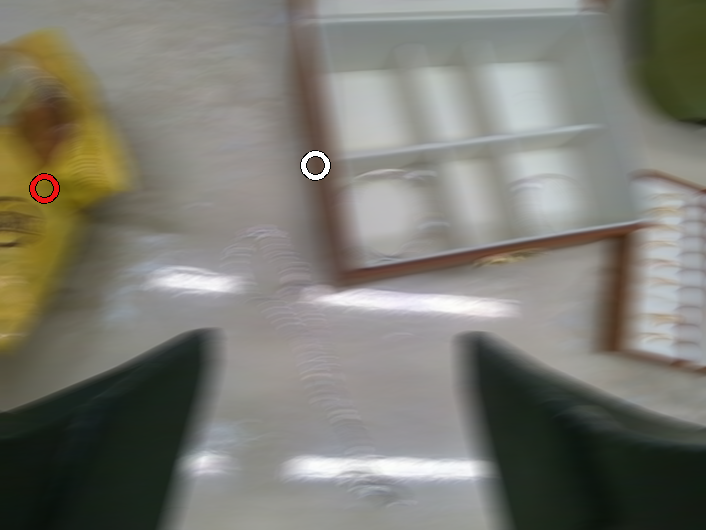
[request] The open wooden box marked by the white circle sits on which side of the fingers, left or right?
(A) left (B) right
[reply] A
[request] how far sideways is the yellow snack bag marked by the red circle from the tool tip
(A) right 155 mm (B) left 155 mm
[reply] B
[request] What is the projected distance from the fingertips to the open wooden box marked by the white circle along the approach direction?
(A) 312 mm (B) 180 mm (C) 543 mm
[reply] B
